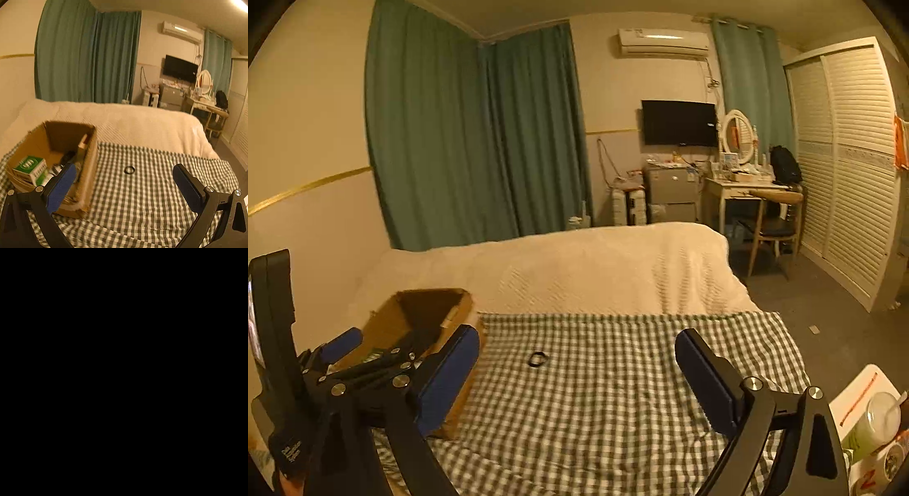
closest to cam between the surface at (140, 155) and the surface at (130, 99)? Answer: The surface at (140, 155), I think.
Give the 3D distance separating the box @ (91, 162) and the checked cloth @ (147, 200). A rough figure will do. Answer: It's about 0.21 m.
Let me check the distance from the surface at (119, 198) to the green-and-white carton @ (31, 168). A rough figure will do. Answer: 0.27 m
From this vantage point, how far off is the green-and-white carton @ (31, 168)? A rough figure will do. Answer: Looks like 0.22 m.
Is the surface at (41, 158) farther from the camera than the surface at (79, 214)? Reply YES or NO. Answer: YES
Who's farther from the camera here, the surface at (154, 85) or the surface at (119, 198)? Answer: The surface at (154, 85).
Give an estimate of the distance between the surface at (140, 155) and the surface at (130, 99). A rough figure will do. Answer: Around 2.07 m, point to point.
